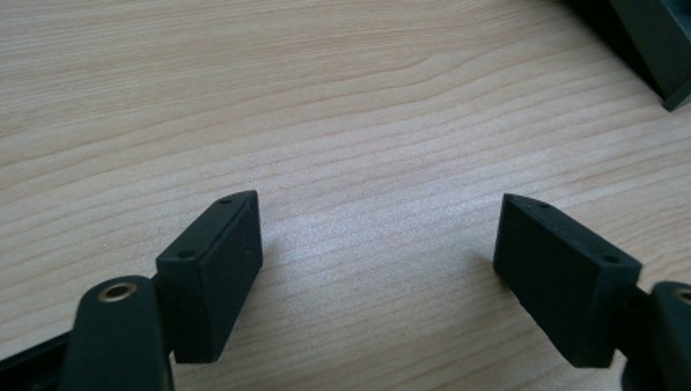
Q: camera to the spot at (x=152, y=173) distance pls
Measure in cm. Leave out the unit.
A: 12.5
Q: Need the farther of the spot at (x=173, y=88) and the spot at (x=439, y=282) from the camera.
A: spot at (x=173, y=88)
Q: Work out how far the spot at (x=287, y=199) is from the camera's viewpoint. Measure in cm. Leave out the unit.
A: 12.1
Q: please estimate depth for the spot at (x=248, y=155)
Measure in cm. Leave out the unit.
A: 12.9
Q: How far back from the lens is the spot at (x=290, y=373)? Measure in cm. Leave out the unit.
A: 9.6
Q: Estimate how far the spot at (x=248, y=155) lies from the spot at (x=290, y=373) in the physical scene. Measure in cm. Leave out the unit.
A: 7.4
